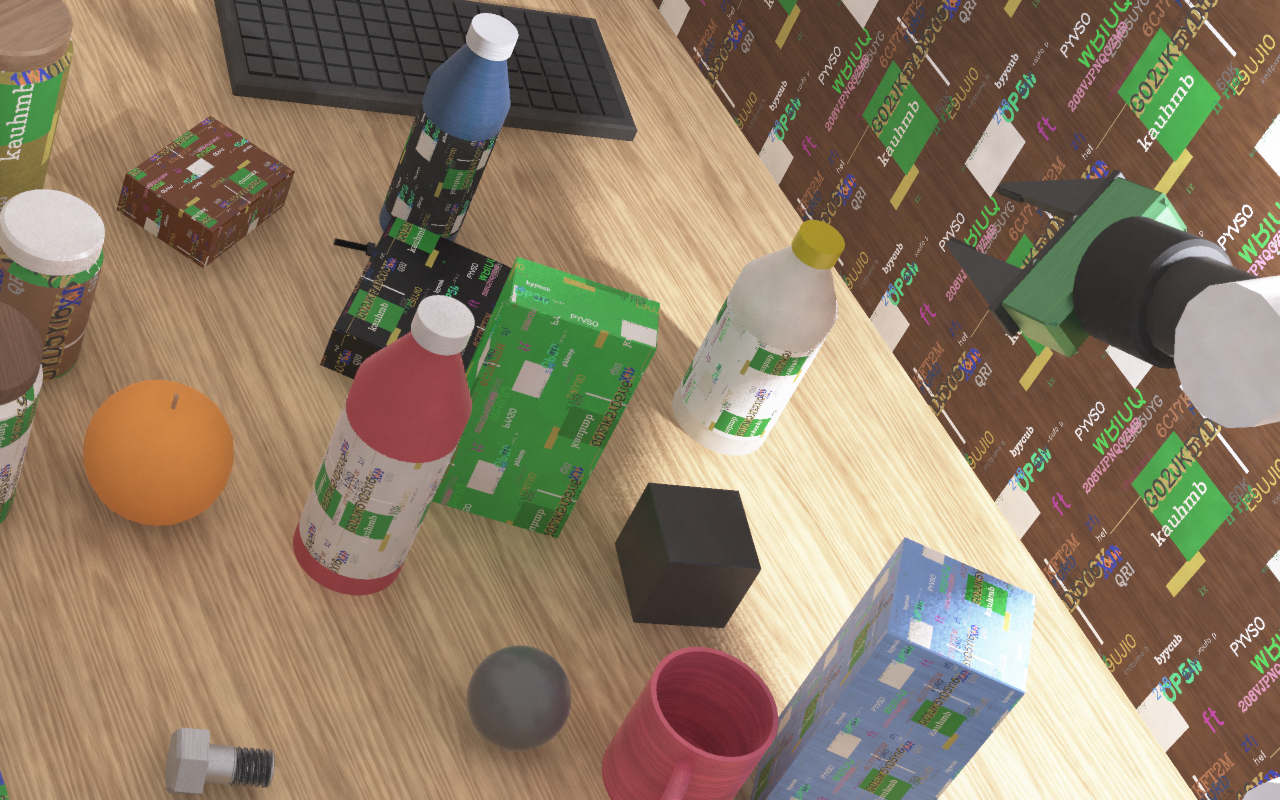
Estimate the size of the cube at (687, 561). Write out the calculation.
True size: about 8.2 cm
Edges: (683, 625), (692, 486)
Apparent size = sqrt((692 - 683)^2 + (625 - 486)^2) = 139 px
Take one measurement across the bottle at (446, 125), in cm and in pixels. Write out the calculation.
True size: about 5.2 cm
Edges: (416, 114), (494, 143)
Apparent size = sqrt((494 - 416)^2 + (143 - 114)^2) = 83 px
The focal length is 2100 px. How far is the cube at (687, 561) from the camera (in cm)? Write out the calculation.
Distance from the camera = focal length * true size / apparent size = 2100 * 8.2 / 139 = 123.9 cm
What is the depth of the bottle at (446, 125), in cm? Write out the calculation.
Distance from the camera = focal length * true size / apparent size = 2100 * 5.2 / 83 = 131.6 cm
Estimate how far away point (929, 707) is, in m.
1.063
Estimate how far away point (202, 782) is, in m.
1.033
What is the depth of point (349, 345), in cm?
127.0
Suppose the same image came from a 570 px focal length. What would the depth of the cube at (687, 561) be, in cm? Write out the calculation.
Distance from the camera = focal length * true size / apparent size = 570 * 8.2 / 139 = 33.6 cm
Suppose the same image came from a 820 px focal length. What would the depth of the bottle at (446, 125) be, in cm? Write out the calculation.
Distance from the camera = focal length * true size / apparent size = 820 * 5.2 / 83 = 51.4 cm
